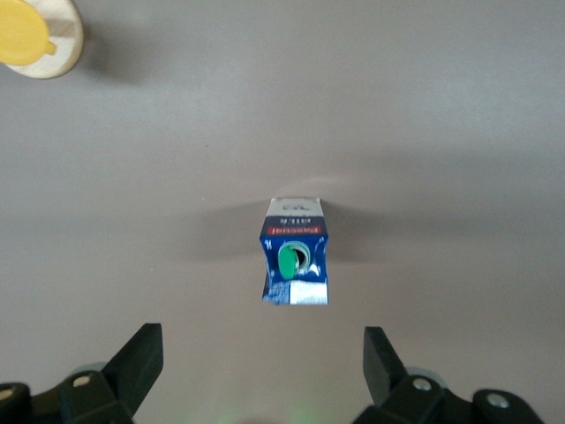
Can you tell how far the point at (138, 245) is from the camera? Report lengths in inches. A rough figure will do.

22 in

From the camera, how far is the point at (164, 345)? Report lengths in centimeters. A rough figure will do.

61 cm

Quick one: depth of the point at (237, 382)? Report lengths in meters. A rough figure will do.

0.63 m

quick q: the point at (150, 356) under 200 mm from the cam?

yes

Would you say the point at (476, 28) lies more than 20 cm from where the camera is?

yes

